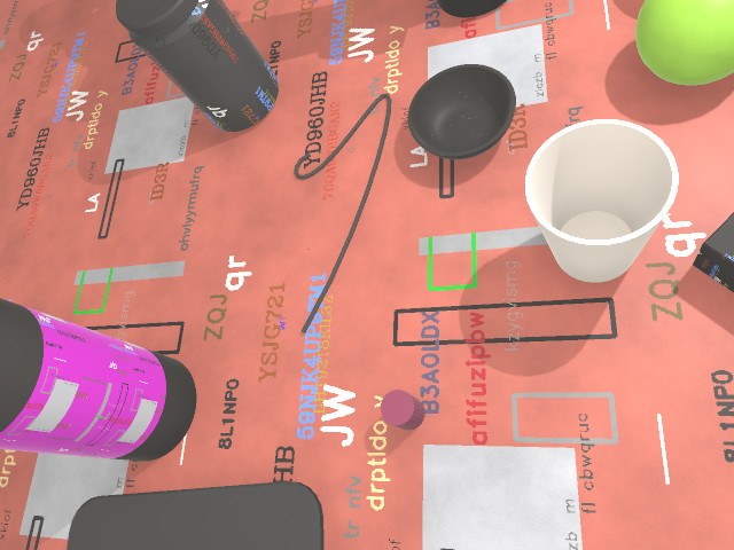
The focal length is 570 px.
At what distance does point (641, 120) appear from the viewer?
1.421 feet

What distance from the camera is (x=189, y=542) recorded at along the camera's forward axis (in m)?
0.423

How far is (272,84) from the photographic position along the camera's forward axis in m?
0.548

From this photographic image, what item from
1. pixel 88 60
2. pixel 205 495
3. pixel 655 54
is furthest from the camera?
pixel 88 60

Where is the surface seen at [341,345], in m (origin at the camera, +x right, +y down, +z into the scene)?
(-0.020, 0.055, 0.450)

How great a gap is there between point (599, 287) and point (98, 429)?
35.7 cm

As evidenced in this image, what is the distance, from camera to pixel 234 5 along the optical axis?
25.06 inches

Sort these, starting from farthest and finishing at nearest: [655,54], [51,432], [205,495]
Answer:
[205,495], [655,54], [51,432]

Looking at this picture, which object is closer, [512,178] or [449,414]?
[449,414]

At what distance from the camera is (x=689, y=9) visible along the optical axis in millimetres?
372

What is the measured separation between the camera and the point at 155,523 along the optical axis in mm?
438

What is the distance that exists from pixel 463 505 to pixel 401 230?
0.212 metres

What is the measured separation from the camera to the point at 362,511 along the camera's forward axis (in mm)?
400

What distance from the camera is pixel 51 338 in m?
0.351

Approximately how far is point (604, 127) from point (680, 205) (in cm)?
10.6

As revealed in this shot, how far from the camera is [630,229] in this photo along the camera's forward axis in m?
0.403

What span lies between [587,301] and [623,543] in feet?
0.503

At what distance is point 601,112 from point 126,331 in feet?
1.470

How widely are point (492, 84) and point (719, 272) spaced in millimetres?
221

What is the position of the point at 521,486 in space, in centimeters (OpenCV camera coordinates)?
(10.0, 13.8, 37.3)

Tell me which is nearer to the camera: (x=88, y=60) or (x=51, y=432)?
(x=51, y=432)

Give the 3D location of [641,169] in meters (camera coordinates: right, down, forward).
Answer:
(0.169, -0.065, 0.351)
